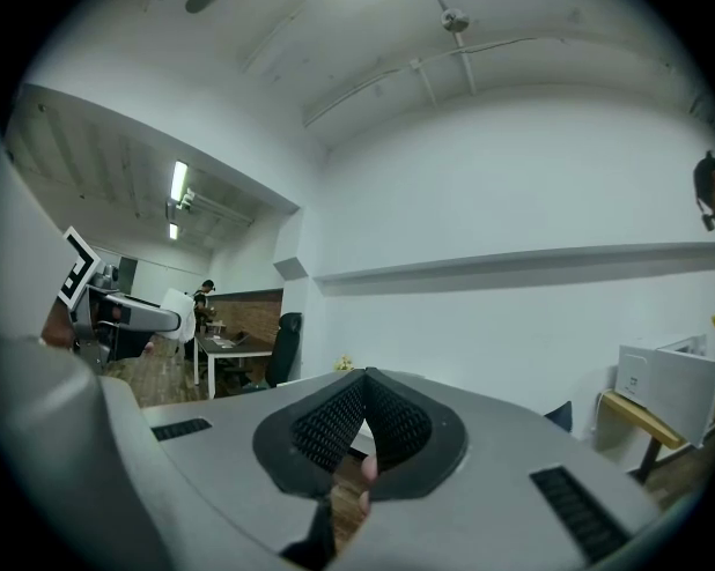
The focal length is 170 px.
The spot at pixel (517, 236) lies at roughly 0.6m from the camera.
distance from the spot at pixel (408, 146) to the spot at pixel (369, 131) is roughly 0.7m
Looking at the spot at pixel (369, 131) and the spot at pixel (408, 146), the camera sits closer to the spot at pixel (408, 146).
The picture puts the spot at pixel (341, 260) at a depth of 1.3m.
The spot at pixel (244, 214) has a depth from the camera of 3.1m.
The estimated depth of the spot at pixel (229, 225) from the camera is 3.6m.
distance from the spot at pixel (314, 290) to the spot at pixel (244, 214) is roughly 2.9m
